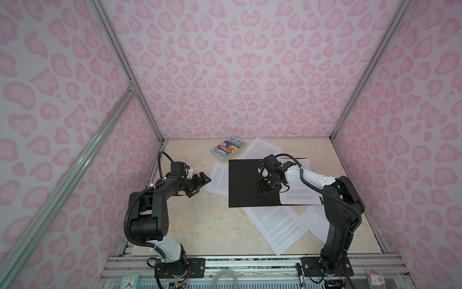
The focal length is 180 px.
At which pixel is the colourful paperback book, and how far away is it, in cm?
(229, 146), 115.5 cm
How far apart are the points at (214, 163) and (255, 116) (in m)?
0.39
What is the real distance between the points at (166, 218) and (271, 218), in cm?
53.6
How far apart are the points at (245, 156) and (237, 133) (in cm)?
20.0
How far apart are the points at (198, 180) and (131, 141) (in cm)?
43.6
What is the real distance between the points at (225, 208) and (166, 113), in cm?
67.7
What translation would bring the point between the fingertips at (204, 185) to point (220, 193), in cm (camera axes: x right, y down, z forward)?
8.2, 4.5, 1.5
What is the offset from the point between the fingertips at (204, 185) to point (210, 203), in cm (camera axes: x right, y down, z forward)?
3.4, 9.3, -2.1
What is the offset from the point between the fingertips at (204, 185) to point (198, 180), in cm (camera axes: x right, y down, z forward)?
-1.2, -4.1, -10.2
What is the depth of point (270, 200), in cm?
94.1
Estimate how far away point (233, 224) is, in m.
0.87
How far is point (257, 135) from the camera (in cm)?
125.6
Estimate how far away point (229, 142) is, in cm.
118.5
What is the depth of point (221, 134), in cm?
124.8
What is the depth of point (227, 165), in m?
1.09
